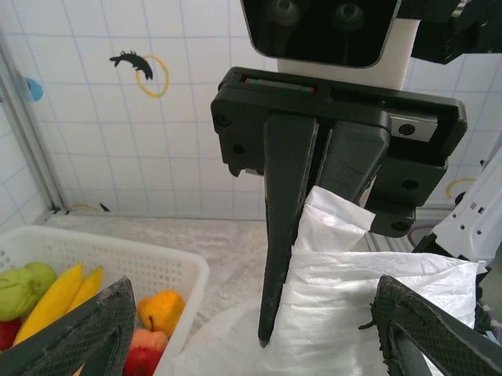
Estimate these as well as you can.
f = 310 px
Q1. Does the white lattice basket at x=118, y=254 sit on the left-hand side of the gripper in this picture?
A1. Yes

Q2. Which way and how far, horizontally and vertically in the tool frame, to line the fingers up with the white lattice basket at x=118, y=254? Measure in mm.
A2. Left 208 mm; down 236 mm

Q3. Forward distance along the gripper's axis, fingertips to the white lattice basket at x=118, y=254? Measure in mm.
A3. Around 305 mm

